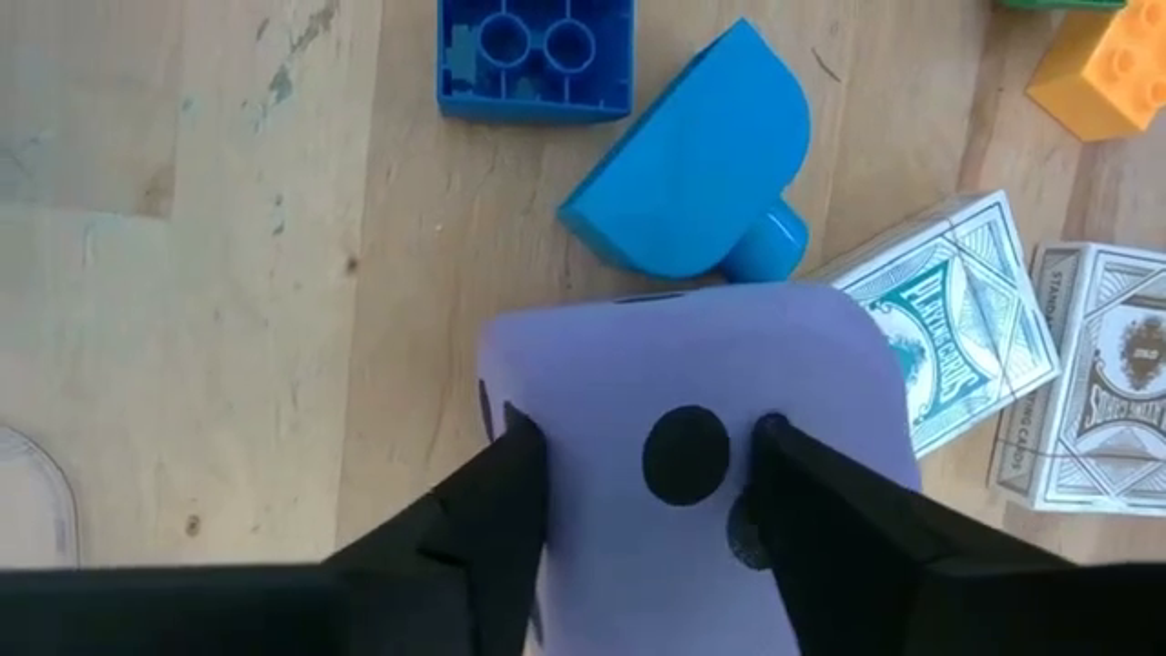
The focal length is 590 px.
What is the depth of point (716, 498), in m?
0.094
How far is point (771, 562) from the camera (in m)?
0.093
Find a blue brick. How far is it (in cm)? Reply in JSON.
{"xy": [536, 66], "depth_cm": 13.1}
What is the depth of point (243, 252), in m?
0.134
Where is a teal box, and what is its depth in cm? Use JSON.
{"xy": [937, 279], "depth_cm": 15.9}
